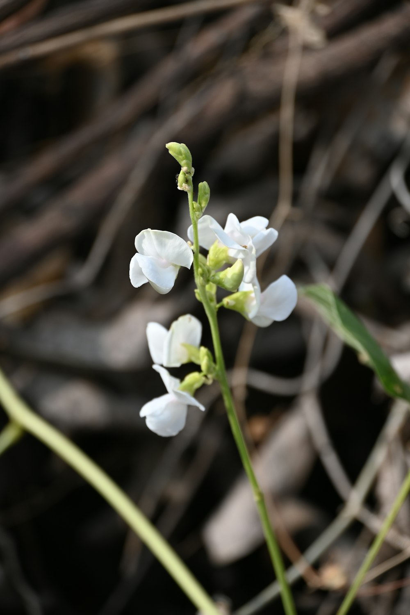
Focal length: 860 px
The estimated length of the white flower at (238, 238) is 2.5 centimetres.
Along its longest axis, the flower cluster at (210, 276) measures 8.8 centimetres.
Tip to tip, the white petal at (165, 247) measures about 1.8 centimetres.
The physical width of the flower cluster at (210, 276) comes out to 5.1 centimetres.
